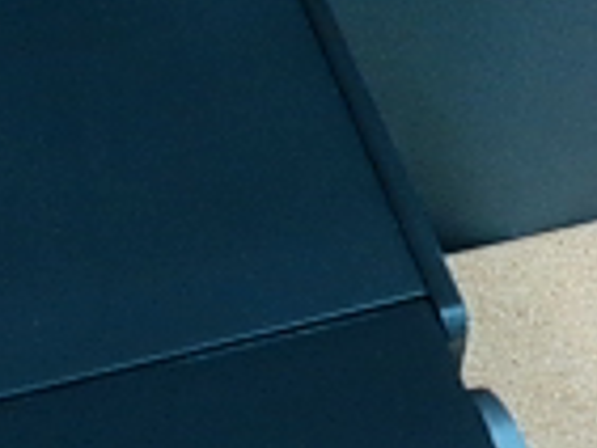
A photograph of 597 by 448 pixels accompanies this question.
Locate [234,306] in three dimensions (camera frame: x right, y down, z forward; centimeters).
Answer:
(-1.1, 1.5, 23.1)

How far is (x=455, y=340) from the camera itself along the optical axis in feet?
0.753

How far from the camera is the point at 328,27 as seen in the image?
27.8 centimetres

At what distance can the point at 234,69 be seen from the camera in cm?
27.0

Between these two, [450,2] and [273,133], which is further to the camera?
[450,2]

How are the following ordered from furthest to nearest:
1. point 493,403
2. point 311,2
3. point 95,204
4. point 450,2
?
point 450,2 > point 311,2 > point 95,204 > point 493,403

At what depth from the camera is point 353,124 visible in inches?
10.22

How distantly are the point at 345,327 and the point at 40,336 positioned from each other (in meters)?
0.053

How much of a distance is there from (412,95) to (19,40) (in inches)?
11.18

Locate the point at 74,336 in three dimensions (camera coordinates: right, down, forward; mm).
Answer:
(-39, 19, 227)

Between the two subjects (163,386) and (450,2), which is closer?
(163,386)

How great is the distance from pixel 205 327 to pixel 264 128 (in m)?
0.049

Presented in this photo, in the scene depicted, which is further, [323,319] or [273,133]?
[273,133]

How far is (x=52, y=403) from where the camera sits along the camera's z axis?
21.9cm

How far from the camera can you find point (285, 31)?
277 millimetres

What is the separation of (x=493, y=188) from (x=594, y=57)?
9.6 centimetres

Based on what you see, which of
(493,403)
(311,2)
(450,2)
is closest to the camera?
(493,403)

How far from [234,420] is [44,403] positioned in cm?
3.2

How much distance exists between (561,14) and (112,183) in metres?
0.292

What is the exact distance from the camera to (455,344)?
0.753ft

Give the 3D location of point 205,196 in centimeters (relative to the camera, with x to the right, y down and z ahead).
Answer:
(-1.8, -0.5, 24.8)

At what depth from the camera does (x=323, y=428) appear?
8.49 inches

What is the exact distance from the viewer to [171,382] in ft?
0.726
